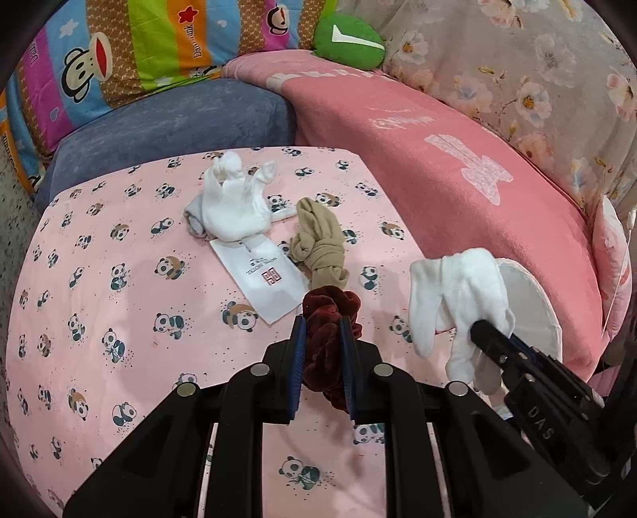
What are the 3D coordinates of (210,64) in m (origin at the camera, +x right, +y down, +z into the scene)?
(-0.428, -0.738, 0.622)

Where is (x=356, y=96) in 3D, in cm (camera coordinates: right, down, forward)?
(8.7, -44.0, 54.6)

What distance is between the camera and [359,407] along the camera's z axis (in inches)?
2.52

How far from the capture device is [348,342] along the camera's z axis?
9.6 centimetres

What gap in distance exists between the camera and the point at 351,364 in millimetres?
82

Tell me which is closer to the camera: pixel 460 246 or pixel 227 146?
pixel 460 246

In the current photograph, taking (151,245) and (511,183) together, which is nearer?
(151,245)

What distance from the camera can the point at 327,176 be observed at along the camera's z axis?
37.5cm

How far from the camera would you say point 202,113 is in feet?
1.589

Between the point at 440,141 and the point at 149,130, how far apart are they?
0.688 metres

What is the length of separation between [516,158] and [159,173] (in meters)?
1.042

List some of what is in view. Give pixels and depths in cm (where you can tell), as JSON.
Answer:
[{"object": "blue cushion", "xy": [171, 123], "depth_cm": 43.5}, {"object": "knotted tan stocking", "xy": [318, 243], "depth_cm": 24.7}, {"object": "striped monkey pillow", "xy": [119, 52]}, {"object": "green cushion", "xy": [350, 38]}, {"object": "pink panda-print tabletop", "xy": [119, 279], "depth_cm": 20.8}, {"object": "pink blanket", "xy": [438, 167], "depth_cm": 40.5}]

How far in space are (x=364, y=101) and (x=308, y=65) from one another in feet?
1.263

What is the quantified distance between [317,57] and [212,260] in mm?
1070

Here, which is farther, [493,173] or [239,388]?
[493,173]

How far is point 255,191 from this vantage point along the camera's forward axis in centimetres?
27.0

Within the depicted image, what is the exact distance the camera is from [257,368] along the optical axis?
7.8cm

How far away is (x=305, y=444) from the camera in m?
0.166
